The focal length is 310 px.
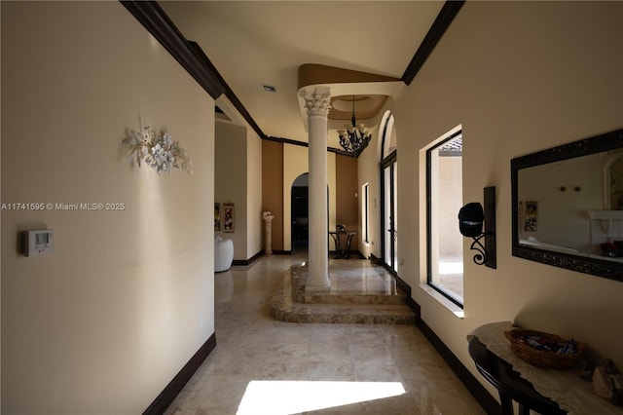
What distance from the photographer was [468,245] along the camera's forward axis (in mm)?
2611

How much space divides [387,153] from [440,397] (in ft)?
17.1

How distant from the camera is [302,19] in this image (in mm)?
3156

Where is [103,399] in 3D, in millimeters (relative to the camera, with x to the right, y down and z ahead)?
(-1142, 1056, 1691)

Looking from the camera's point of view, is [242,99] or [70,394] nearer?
[70,394]

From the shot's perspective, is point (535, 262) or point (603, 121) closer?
point (603, 121)

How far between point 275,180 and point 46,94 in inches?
351

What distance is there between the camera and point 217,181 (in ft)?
27.9

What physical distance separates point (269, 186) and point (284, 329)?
683cm

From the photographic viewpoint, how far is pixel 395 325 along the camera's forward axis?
403 cm

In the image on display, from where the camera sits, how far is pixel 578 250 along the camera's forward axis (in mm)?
1431

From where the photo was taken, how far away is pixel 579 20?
1.43 meters

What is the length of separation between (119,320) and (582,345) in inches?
94.5

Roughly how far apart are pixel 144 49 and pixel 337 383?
3053 millimetres

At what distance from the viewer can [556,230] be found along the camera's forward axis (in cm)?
157

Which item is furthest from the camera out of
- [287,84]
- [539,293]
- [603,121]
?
[287,84]

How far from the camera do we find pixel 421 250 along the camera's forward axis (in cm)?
384

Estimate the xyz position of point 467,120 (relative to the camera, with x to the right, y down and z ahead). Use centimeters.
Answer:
(128, -71, 252)

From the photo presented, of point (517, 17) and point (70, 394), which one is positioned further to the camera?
point (517, 17)

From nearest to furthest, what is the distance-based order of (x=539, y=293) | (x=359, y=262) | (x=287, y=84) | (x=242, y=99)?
(x=539, y=293)
(x=287, y=84)
(x=242, y=99)
(x=359, y=262)

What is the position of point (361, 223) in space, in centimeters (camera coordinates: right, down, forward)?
(159, 51, 975)

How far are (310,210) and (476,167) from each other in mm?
2746

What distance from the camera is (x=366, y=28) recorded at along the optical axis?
318 cm
